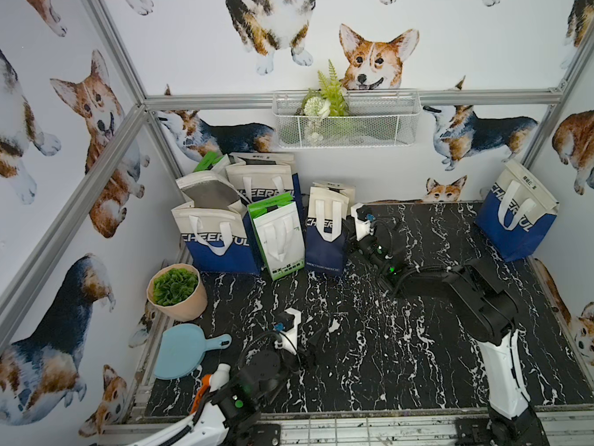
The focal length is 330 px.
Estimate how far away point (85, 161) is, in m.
0.733
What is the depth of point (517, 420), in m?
0.646
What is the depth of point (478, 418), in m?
0.783
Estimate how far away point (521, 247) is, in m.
1.063
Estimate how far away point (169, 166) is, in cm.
108.2
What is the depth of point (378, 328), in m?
0.928
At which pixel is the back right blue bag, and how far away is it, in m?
(519, 213), 0.976 m
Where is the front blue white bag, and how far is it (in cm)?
(257, 178), 99.1 cm
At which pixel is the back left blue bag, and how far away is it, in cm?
(218, 229), 88.2 cm
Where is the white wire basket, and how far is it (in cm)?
(375, 118), 86.0 cm
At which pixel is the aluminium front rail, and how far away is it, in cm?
(307, 437), 76.2 cm
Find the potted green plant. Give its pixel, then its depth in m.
(177, 291), 0.895 m
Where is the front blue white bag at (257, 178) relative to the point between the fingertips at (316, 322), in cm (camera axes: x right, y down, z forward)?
-19.1, -38.2, 19.5
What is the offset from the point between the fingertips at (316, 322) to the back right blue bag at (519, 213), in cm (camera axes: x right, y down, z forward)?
58.7, -27.6, 18.0
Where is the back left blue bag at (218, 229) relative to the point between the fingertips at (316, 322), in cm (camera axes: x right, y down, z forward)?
-26.8, -22.6, 8.6
